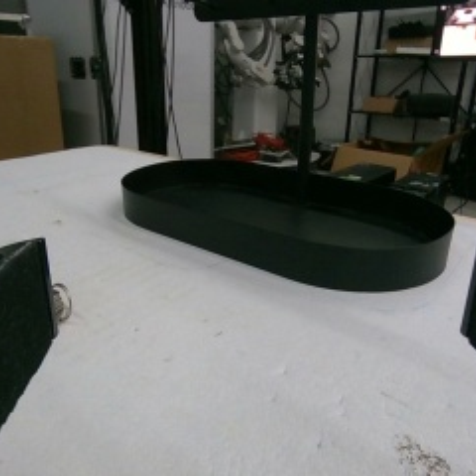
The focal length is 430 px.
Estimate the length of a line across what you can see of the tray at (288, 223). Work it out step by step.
True size ≈ 25.1 cm
Edge pixels: (123, 190), (446, 255)
Size in pixels = sqrt((446 - 123)^2 + (255 - 190)^2) = 329 px
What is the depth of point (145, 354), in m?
0.212
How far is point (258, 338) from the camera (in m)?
0.224
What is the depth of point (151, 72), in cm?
140.3
